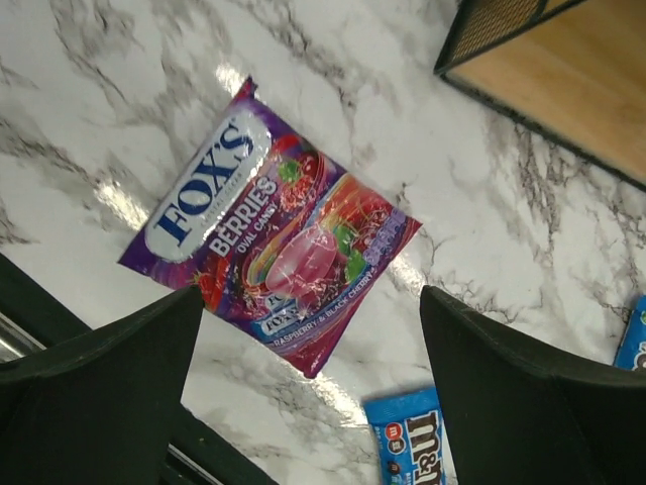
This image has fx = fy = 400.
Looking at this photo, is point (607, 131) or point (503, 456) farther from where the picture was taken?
point (607, 131)
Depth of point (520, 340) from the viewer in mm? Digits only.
94
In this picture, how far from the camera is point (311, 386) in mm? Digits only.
295
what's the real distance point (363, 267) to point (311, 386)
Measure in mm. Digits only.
104
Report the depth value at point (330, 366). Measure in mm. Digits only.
295
